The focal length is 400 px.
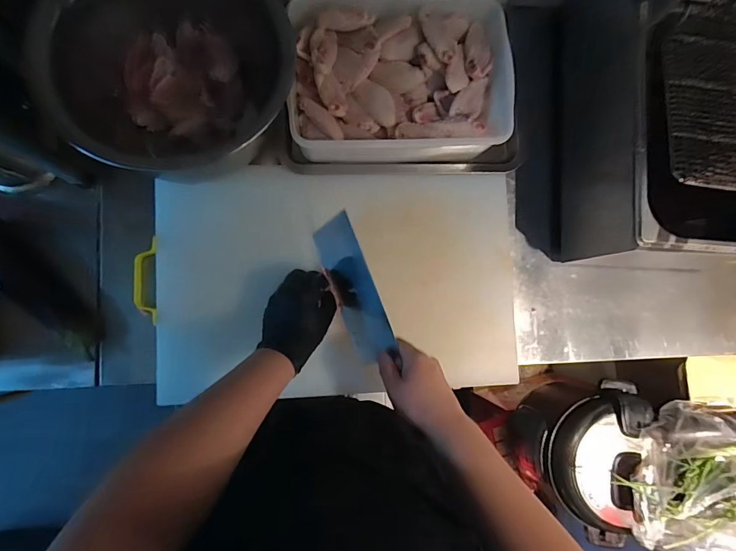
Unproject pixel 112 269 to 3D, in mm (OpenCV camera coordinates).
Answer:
(-374, -8, 563)

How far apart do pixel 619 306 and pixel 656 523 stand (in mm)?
399

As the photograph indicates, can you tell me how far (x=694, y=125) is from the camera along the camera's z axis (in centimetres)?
48.5

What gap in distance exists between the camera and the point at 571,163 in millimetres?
630

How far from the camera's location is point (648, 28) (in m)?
0.509

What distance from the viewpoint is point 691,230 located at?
0.702 m

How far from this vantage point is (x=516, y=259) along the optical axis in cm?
64.5

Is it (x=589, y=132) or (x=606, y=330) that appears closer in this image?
(x=589, y=132)

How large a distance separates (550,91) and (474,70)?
0.622 feet

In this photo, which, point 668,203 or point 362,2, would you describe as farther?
point 668,203

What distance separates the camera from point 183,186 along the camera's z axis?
56.4 cm

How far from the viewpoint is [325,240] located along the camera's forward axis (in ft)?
1.843

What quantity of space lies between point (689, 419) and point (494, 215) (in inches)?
20.43

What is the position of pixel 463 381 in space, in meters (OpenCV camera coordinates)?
(0.144, 0.161, 0.609)

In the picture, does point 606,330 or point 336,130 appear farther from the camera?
point 606,330

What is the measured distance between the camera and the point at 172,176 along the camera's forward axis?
0.560m

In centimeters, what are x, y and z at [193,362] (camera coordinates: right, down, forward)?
(-25.3, 12.6, 56.0)

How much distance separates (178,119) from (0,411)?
195.3 centimetres

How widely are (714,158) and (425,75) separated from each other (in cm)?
36.8

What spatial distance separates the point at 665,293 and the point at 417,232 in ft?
1.363

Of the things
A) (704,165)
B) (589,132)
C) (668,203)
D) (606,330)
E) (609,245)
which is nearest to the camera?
(704,165)

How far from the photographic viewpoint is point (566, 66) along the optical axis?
0.657m

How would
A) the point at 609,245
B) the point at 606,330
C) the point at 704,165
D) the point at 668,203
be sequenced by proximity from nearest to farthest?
the point at 704,165, the point at 609,245, the point at 606,330, the point at 668,203
